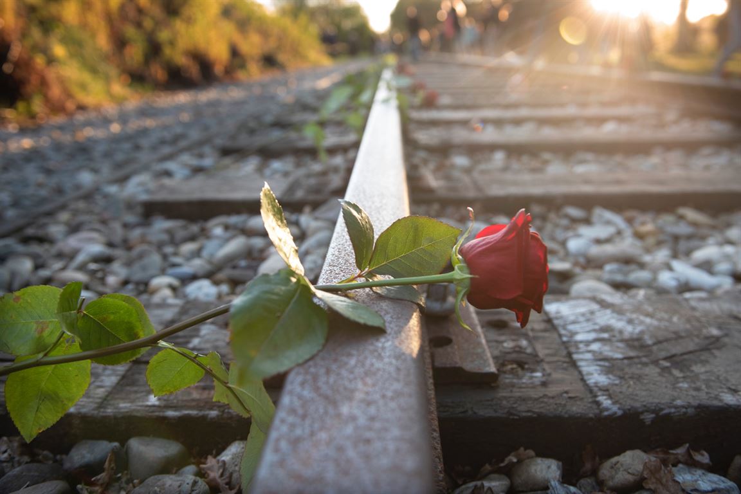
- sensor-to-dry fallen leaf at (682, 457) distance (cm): 52.7
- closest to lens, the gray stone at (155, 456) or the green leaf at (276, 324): green leaf
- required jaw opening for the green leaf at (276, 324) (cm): 5.0
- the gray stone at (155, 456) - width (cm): 4.7
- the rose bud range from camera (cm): 40.7
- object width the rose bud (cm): 4.4
